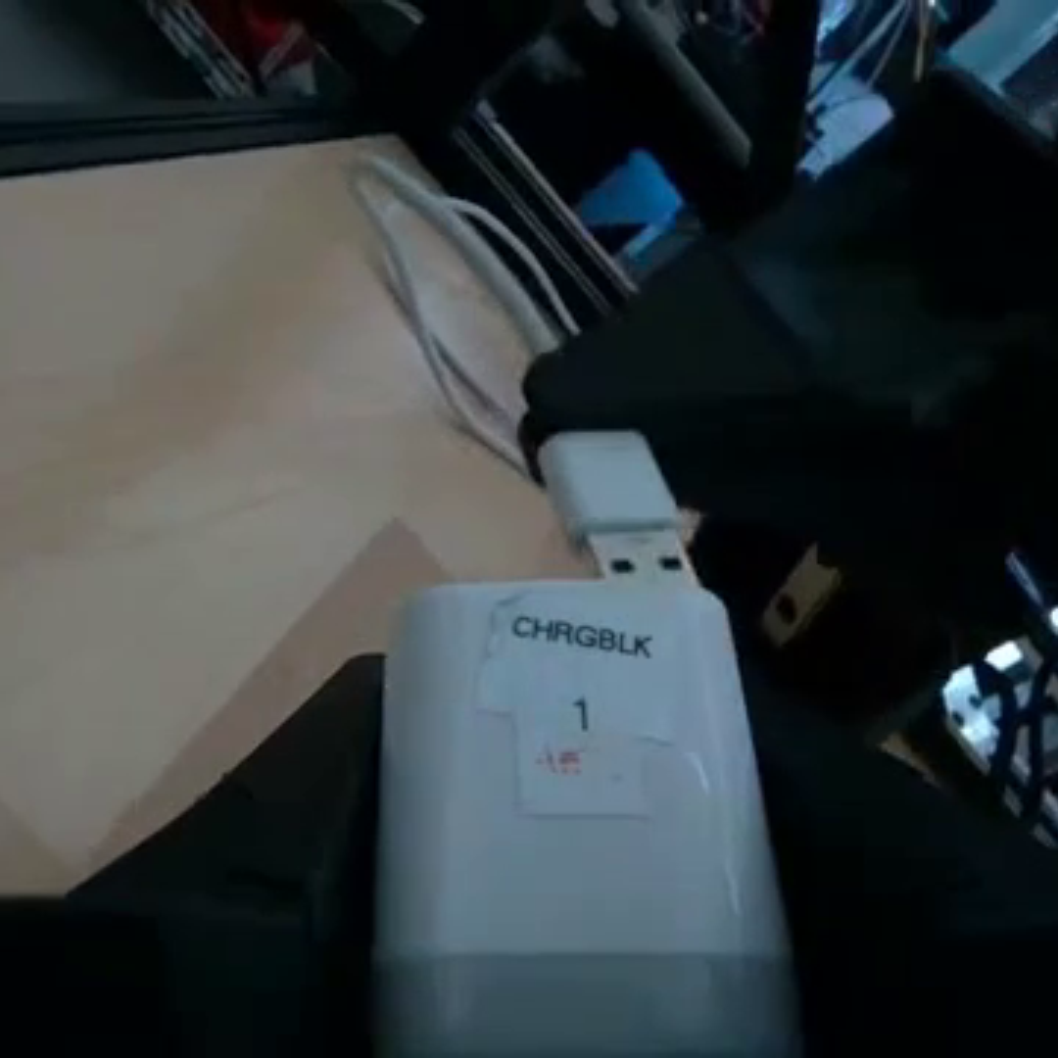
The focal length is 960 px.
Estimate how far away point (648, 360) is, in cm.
12.6
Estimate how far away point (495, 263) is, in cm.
40.4
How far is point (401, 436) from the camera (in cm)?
27.2
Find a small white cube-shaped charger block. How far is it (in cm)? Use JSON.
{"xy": [580, 927], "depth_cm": 6.8}
